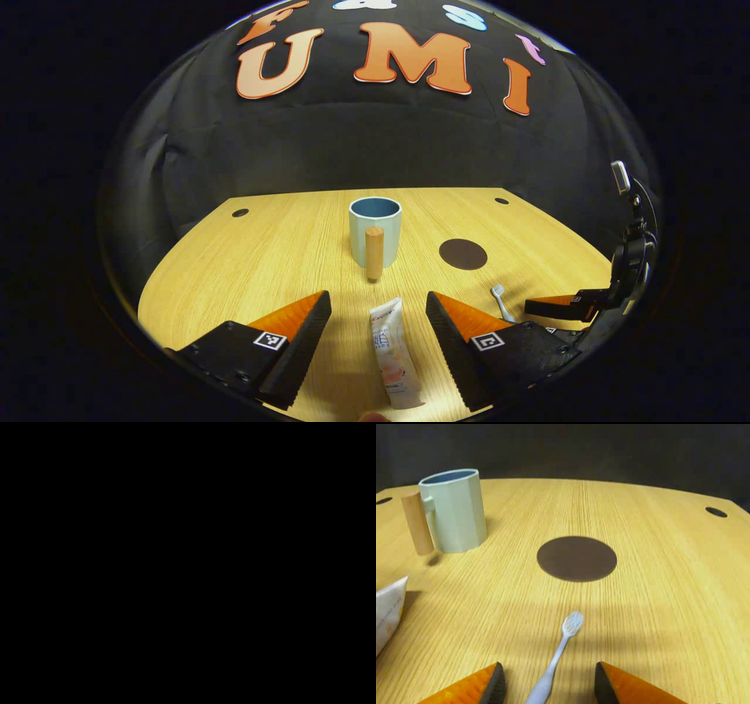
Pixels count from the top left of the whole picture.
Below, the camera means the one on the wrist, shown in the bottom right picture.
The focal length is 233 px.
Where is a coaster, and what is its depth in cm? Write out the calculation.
Location: (577, 558)
Opposite edges: (536, 559), (617, 559)
Apparent size = 617 - 536 = 81 px
True size ≈ 8.8 cm
Depth = focal length · true size / apparent size = 233 · 8.8 / 81 = 25.3 cm
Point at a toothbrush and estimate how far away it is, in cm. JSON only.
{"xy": [537, 696], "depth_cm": 12.4}
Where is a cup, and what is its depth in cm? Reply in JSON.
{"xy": [455, 511], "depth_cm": 23.2}
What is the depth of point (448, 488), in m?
0.21
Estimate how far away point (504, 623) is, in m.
0.18
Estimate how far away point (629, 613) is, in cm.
18.5
